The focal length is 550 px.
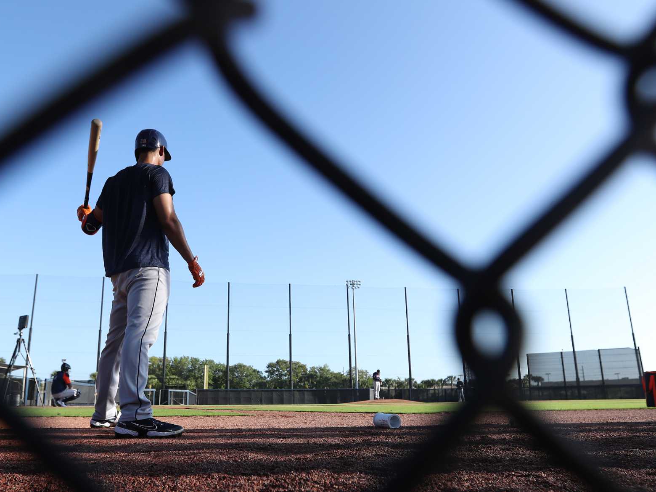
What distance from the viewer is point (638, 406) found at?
957cm

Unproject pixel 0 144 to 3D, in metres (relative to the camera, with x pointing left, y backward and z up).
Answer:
(0.31, -0.51, 0.10)

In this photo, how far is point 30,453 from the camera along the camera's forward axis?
584mm

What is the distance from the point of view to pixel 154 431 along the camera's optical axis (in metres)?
2.65

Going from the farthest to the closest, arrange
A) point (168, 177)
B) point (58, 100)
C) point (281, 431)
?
point (281, 431) → point (168, 177) → point (58, 100)

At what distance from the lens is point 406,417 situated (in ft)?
18.9

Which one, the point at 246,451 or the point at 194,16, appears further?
the point at 246,451

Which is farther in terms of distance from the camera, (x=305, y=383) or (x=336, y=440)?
(x=305, y=383)

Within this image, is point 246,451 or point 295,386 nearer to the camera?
point 246,451

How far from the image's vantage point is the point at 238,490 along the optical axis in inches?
57.5

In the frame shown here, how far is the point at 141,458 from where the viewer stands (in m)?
1.99

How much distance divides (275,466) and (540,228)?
4.90 ft

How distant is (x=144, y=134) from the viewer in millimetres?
2844

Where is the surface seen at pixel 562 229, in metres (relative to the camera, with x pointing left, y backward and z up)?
(-0.28, -0.67, 0.02)

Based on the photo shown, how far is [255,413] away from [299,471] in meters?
6.61

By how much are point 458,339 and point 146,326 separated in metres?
2.40

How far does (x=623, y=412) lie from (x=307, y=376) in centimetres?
1866

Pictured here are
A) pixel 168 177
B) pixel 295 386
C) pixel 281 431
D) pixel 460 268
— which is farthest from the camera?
pixel 295 386

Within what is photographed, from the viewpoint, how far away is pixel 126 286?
279 centimetres

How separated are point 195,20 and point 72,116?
0.50 ft

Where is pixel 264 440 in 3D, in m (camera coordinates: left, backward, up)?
(0.33, -2.84, -1.01)

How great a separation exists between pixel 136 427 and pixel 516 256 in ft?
8.07

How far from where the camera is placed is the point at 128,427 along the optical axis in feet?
8.66
